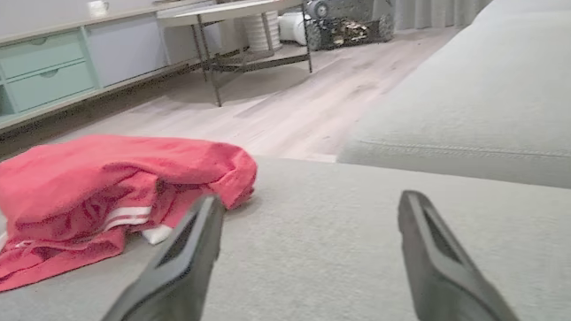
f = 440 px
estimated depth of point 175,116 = 2.23 metres
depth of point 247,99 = 2.32 metres
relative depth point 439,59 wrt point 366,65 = -1.66 metres
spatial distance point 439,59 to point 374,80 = 1.32 metres
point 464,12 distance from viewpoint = 3.44 metres
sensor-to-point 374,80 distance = 2.28 metres
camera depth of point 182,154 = 0.41 metres
